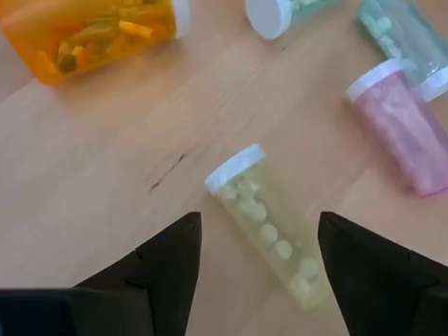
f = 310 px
**If I put my fingers on the right side of the orange bottle at (70, 34), from the camera's view, are they between the orange bottle at (70, 34) and the pale teal bottle at (409, 39)?**
yes

**If I rotate the picture 270 degrees clockwise, is the gripper above or below the orange bottle at (70, 34)?**
above

**Suppose a hand presses on the camera-view right side of the pale teal bottle at (409, 39) and shoves it sideways; will the pale teal bottle at (409, 39) go away from the gripper or toward the gripper?**
toward the gripper

